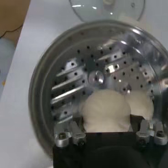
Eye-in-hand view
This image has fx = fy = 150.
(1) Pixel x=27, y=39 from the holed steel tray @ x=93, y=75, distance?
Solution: 0.284 m
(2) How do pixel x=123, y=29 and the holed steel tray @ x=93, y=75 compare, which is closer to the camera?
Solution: pixel x=123, y=29
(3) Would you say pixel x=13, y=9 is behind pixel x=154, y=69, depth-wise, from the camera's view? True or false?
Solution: true
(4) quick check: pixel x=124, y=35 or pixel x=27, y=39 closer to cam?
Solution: pixel x=124, y=35
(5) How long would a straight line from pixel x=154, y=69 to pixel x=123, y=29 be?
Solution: 0.121 m
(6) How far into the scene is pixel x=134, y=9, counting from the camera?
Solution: 0.544 m
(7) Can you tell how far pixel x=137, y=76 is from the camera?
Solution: 0.357 m
